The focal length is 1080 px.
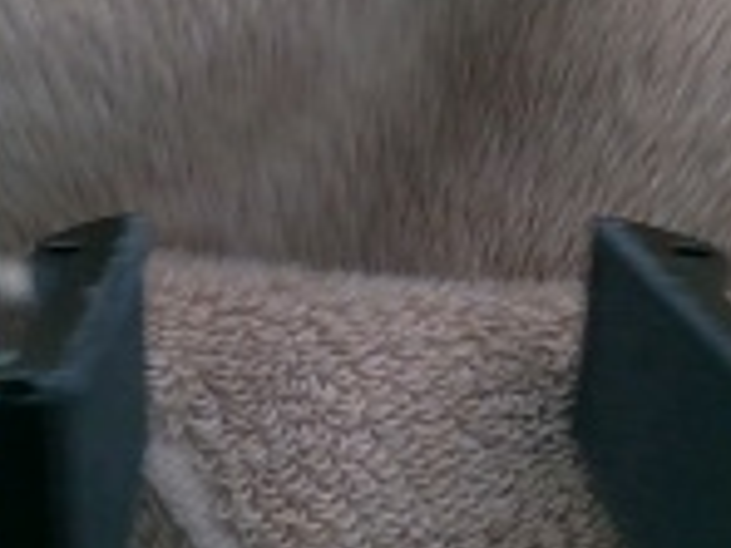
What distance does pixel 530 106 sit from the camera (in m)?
0.173

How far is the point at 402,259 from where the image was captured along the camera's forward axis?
0.565 feet

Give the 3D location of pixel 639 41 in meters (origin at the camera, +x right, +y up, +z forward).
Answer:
(0.043, 0.037, 0.174)

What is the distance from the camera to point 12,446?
7.6 centimetres

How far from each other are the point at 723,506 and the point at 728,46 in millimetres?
108

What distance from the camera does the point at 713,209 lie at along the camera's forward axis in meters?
0.170

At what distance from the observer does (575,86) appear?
6.80 inches

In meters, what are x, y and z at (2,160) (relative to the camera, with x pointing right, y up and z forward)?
(-0.050, 0.016, 0.143)

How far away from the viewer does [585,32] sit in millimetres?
174

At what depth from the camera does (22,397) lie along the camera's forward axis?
76 mm

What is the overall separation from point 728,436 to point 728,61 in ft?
0.342

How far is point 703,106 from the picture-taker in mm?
172

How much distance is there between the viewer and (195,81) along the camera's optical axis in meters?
0.156

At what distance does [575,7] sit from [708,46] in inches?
0.85

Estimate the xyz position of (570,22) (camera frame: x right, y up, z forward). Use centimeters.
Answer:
(3.2, 4.0, 17.4)
